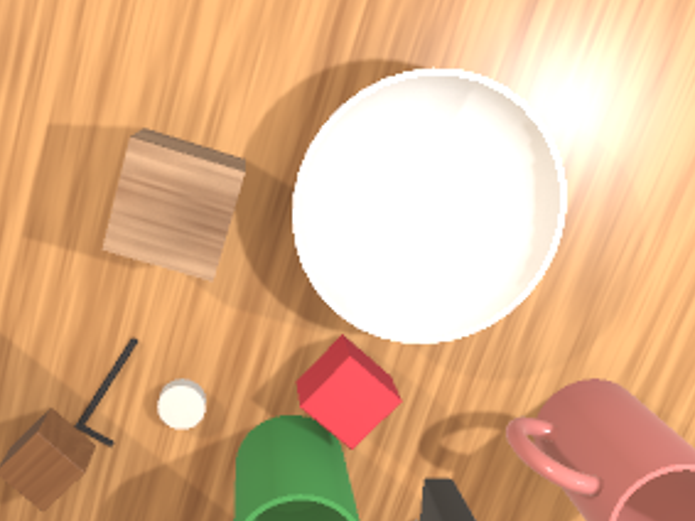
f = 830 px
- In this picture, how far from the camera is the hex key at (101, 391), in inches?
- approx. 18.0 inches
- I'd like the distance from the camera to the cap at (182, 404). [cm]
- approx. 45.7 centimeters
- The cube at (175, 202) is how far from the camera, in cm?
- approx. 38.8 centimeters
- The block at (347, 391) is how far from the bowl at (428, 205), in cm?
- approx. 10.9 centimeters
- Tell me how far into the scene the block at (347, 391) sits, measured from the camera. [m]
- approx. 0.437 meters
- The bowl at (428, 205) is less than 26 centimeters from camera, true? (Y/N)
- N
